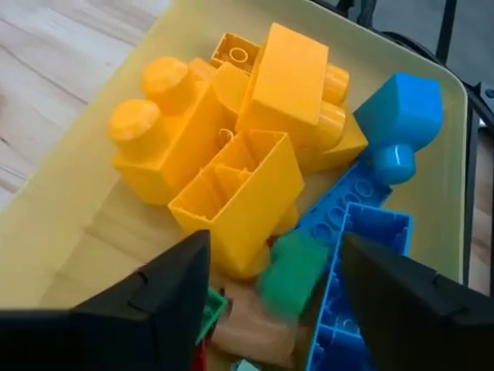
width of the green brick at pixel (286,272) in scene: 2.4 cm
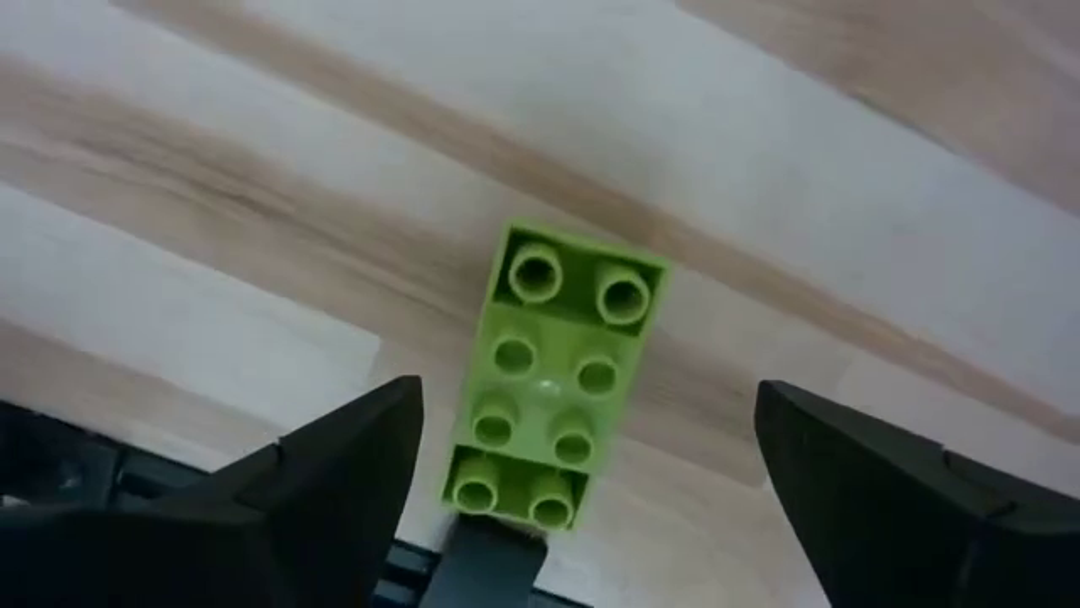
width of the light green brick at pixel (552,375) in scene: 3.1 cm
